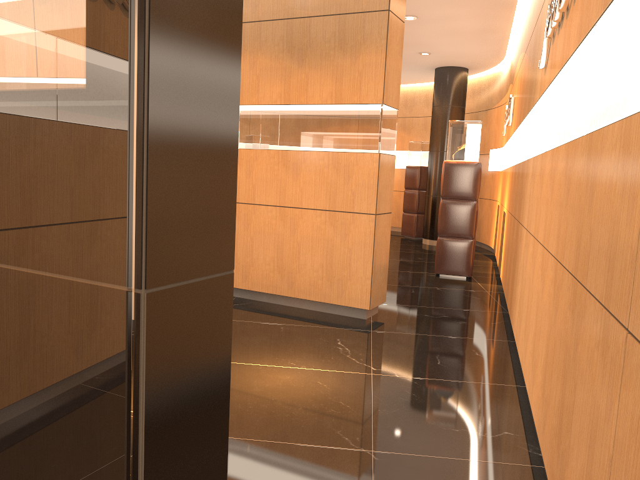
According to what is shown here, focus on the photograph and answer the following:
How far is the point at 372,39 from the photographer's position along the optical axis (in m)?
4.58

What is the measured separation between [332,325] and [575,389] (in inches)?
115

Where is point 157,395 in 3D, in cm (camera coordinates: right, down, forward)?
(-44, 43, 151)

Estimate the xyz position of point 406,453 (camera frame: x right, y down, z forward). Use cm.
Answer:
(40, 98, 255)

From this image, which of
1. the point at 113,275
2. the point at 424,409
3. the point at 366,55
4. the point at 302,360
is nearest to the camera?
the point at 113,275

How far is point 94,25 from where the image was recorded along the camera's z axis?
1.21m

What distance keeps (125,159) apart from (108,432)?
68 cm

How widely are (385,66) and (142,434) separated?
12.4 feet

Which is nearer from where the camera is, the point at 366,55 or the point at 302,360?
the point at 302,360

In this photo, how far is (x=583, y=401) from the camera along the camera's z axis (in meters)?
1.68

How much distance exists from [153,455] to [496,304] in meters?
4.80

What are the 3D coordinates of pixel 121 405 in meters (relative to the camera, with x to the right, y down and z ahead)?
(-0.51, 0.42, 1.42)

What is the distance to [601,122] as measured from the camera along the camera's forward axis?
1.78 metres

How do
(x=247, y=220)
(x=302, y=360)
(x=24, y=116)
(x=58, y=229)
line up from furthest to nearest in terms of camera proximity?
(x=247, y=220) → (x=302, y=360) → (x=58, y=229) → (x=24, y=116)

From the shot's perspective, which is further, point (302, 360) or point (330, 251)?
point (330, 251)

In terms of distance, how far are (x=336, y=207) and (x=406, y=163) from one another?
26.5ft

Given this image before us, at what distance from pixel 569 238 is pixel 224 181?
137 cm

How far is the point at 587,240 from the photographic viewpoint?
5.99 ft

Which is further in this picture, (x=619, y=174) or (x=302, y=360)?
(x=302, y=360)

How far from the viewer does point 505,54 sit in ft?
29.4

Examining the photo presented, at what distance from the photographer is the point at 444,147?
405 inches

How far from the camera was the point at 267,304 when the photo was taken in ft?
17.2

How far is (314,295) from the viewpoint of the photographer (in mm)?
5029
